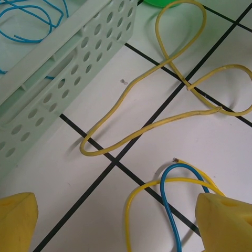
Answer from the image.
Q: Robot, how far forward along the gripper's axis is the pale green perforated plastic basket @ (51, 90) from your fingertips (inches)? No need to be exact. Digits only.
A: 3
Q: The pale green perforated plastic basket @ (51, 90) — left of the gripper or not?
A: Yes.
